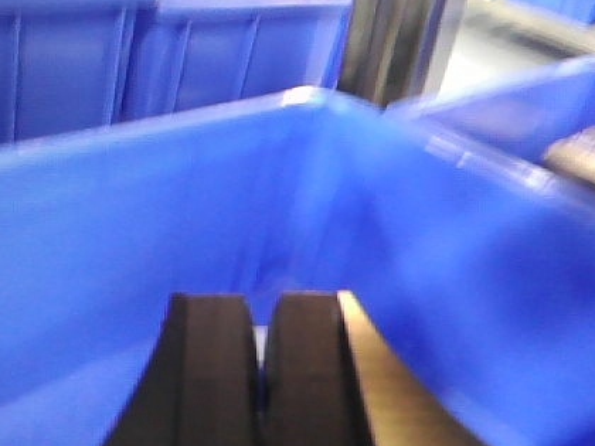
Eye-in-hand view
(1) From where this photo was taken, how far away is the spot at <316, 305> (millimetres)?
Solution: 113 millimetres
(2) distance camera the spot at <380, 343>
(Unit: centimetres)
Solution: 10.1 centimetres
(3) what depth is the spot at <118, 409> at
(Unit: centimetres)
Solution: 41.5 centimetres
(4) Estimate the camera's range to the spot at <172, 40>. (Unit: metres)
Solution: 0.637 metres
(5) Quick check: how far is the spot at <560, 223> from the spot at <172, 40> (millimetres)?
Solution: 388 millimetres
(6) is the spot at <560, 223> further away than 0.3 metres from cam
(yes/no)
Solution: yes
